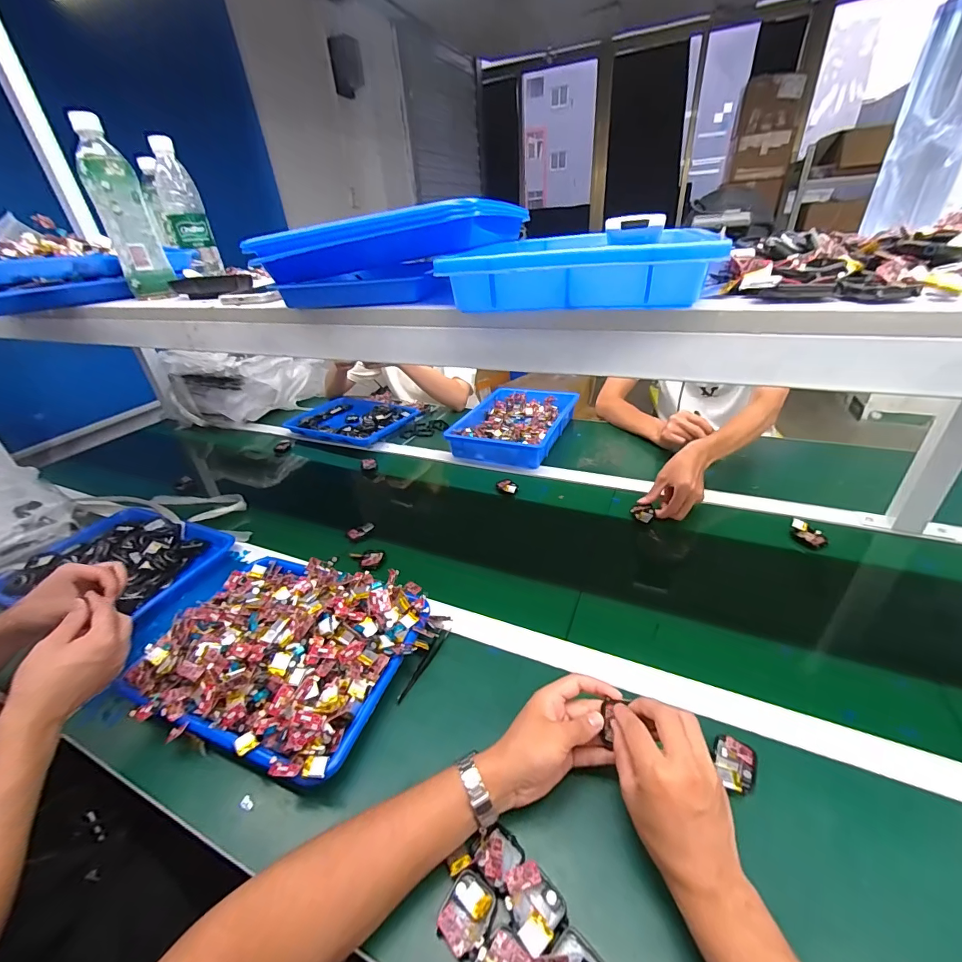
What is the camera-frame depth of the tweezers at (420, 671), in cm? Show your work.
Edge pixels: (446, 630), (396, 702)
Real size parallel to the image plane: about 11.5 cm
Apparent size = sqrt((446 - 396)^2 + (702 - 630)^2) = 88 px
Focal length: about 420 px
Distance = focal length * real size / apparent size = 420 * 11.5 / 88 = 54.9 cm
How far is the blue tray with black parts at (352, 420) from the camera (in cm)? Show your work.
Edge pixels: (285, 426), (420, 410)
Real size parallel to the image plane: about 37.5 cm
Apparent size = sqrt((420 - 285)^2 + (426 - 410)^2) = 136 px
Distance = focal length * real size / apparent size = 420 * 37.5 / 136 = 115.8 cm
